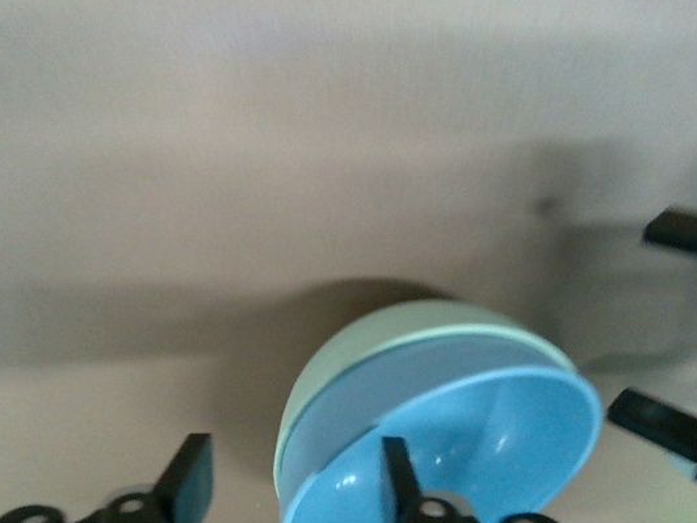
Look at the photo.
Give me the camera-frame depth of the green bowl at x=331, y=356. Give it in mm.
about 195 mm
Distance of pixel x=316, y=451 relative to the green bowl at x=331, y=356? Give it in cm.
about 3.9 cm
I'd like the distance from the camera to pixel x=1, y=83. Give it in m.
about 0.171 m
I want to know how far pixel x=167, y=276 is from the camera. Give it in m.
about 0.213 m
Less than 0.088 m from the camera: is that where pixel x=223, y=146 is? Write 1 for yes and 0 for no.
0
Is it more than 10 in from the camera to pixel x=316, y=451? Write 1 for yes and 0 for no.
0
